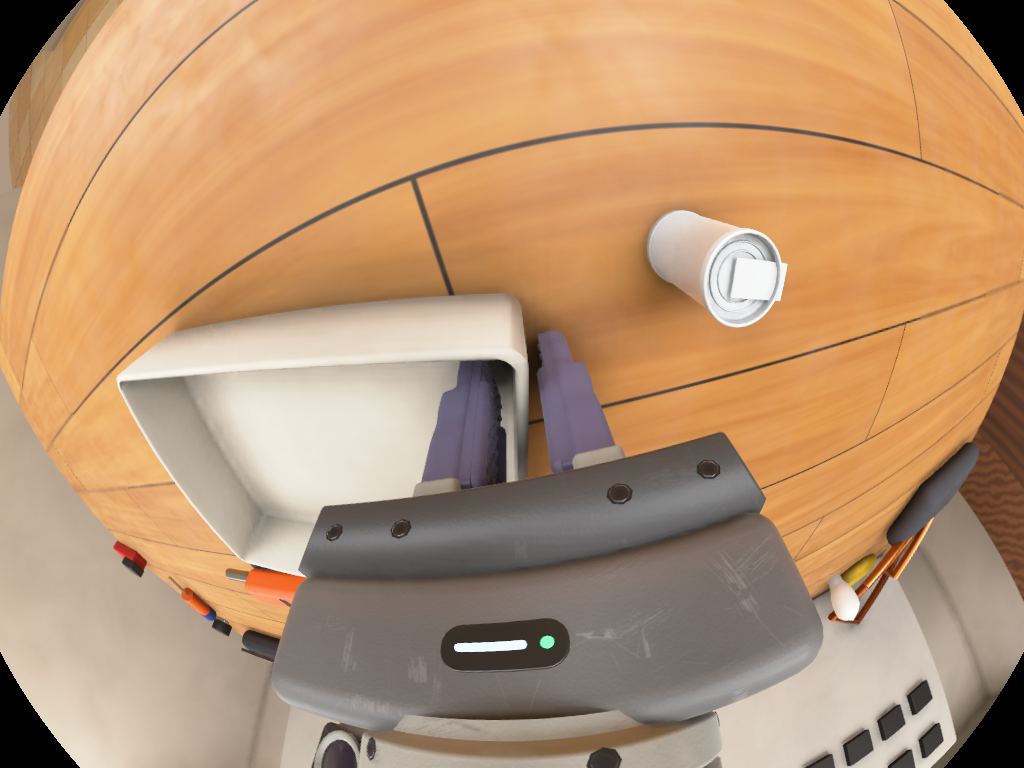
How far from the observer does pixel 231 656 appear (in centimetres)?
105.4

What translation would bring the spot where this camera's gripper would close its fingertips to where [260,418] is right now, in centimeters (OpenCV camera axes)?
(-15.7, 2.8, 2.1)

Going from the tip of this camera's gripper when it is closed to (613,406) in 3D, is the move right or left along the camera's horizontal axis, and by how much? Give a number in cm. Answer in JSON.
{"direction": "right", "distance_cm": 5.1}

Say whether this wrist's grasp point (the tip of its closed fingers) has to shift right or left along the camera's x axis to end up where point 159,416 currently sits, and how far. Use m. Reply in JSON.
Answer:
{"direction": "left", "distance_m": 0.213}

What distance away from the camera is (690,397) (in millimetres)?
177

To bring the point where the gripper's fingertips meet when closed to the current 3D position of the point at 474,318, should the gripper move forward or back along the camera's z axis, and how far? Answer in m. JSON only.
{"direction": "back", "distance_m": 0.035}

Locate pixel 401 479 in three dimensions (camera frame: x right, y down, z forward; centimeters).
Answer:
(-6.7, 5.8, 20.0)

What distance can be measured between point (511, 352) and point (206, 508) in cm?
23.8

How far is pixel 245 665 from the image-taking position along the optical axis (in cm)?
110.6

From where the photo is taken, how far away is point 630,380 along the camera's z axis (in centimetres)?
17.0

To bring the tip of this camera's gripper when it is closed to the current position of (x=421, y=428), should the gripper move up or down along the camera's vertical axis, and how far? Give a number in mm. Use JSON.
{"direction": "down", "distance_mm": 31}

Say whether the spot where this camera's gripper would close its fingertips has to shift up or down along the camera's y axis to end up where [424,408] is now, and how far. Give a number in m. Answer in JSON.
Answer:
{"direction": "down", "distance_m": 0.019}

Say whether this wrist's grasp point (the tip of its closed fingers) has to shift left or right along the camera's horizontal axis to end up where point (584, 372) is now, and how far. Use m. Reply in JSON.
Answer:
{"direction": "right", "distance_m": 0.021}

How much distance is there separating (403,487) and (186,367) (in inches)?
5.64

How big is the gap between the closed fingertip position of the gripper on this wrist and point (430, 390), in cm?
4.5

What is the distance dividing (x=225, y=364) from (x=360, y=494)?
0.449 ft

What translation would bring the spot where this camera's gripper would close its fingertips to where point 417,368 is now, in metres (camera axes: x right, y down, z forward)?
(-0.047, 0.000, 0.005)

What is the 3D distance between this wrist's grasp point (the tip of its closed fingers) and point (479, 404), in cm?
4.5

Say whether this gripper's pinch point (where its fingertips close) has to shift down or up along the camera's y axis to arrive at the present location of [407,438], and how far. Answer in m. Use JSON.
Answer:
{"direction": "down", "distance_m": 0.037}

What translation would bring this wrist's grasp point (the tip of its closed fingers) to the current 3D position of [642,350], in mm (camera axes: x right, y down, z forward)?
(61, -9, 7)
